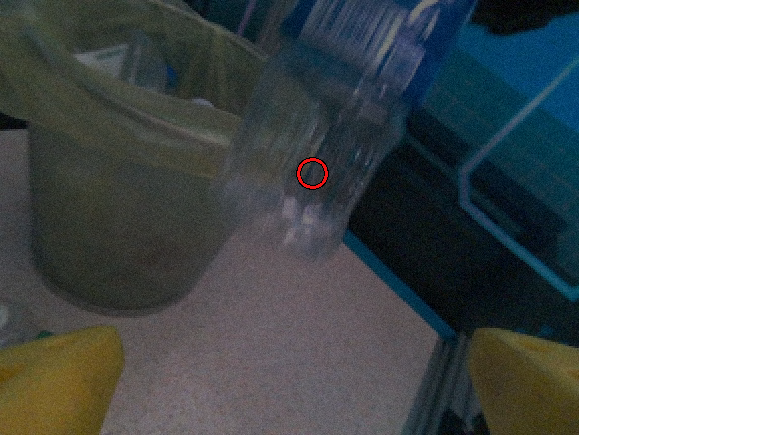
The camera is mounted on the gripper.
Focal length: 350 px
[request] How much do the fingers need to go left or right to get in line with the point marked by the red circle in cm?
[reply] 0.6 centimeters to the right
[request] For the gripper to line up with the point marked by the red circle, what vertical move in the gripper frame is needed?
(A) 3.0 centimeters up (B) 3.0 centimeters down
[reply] A
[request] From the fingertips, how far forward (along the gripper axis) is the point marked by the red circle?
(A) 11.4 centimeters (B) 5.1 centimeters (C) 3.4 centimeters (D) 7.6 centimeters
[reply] B
